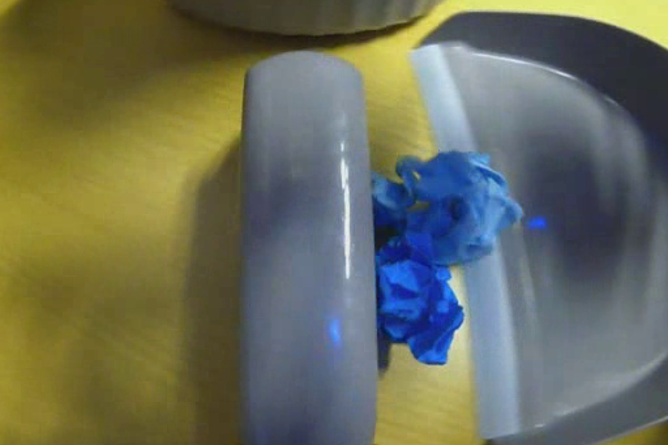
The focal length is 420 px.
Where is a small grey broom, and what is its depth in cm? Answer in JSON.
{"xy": [307, 272], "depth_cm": 10.9}
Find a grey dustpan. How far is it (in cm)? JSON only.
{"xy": [613, 245], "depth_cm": 16.3}
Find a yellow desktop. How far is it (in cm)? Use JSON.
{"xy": [0, 298], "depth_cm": 15.5}
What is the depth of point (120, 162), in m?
0.173
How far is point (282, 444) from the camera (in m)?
0.098
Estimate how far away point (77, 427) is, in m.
0.142
